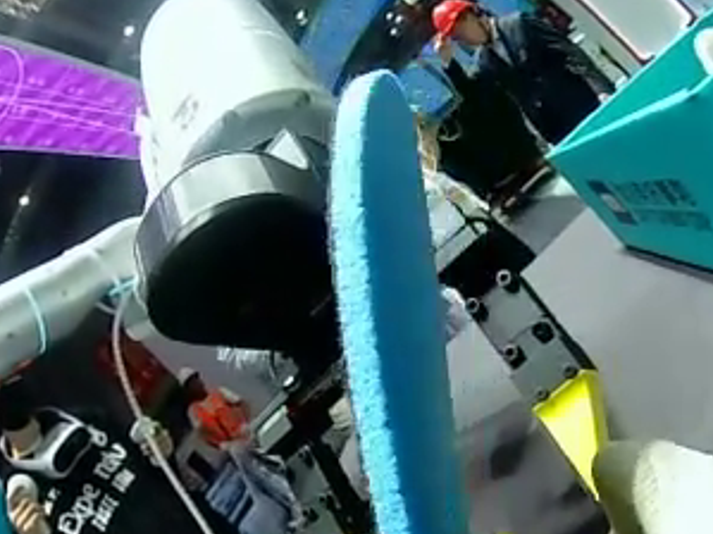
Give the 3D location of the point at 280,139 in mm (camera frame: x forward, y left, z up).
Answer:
(204, 33, 53)

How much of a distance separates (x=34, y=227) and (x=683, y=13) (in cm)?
901.1

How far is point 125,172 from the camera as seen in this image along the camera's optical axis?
6.560 metres

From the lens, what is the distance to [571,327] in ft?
1.619

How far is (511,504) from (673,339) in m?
0.171

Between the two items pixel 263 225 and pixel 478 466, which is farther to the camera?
pixel 478 466

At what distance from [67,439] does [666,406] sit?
1.434 metres

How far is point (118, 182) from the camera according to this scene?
21.124 feet

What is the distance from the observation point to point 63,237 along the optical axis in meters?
5.635

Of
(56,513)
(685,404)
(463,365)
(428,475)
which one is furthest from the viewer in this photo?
(56,513)

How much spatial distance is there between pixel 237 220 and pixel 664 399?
0.272 meters

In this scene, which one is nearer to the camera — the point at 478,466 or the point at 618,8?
the point at 478,466

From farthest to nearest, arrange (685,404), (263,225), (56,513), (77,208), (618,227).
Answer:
(77,208)
(56,513)
(618,227)
(685,404)
(263,225)

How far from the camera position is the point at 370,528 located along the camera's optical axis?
17.9 cm

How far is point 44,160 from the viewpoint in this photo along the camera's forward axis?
5423mm

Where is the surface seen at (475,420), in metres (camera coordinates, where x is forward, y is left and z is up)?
(0.516, -0.127, -0.165)

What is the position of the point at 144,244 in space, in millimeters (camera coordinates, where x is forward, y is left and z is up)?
(155, 69, 9)

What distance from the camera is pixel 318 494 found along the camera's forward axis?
0.187 m

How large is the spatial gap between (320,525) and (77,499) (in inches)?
53.53

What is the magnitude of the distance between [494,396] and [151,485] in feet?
3.701

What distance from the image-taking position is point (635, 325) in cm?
37.5

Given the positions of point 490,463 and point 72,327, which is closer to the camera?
point 490,463

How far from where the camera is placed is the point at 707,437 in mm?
207
